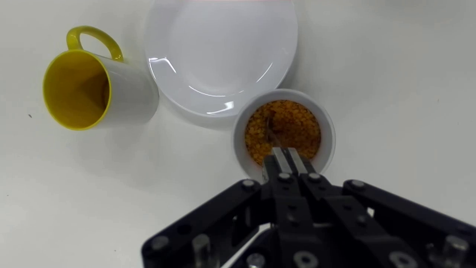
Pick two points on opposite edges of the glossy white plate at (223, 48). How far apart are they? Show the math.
Actual span ~ 18.5 cm
Opposite edges: (148, 63), (292, 63)
Span in pixels = 292 - 148 = 144 px
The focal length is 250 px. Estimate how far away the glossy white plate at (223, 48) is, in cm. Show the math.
Distance from the camera = focal length * actual span / span in pixels = 250 * 18.5 / 144 = 32.1 cm
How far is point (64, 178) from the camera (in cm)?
38.0
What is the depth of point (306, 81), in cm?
30.1
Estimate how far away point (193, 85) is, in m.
0.327
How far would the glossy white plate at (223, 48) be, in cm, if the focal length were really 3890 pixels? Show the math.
Distance from the camera = focal length * actual span / span in pixels = 3890 * 18.5 / 144 = 499.8 cm
